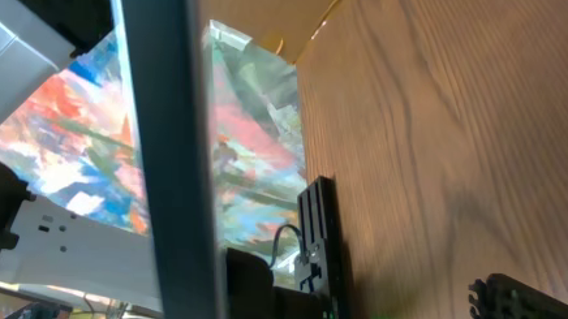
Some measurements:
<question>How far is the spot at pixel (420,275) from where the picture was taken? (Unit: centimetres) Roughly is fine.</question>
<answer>42 cm</answer>
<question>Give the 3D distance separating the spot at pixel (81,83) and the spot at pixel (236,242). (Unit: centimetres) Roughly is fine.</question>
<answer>80 cm</answer>
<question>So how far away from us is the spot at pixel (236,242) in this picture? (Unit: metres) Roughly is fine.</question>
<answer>1.50 m</answer>
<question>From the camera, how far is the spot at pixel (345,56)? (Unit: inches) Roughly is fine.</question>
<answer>28 in</answer>
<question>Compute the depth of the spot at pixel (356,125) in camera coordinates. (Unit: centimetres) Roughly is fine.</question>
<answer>61 cm</answer>
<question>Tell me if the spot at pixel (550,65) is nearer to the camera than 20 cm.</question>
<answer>no</answer>
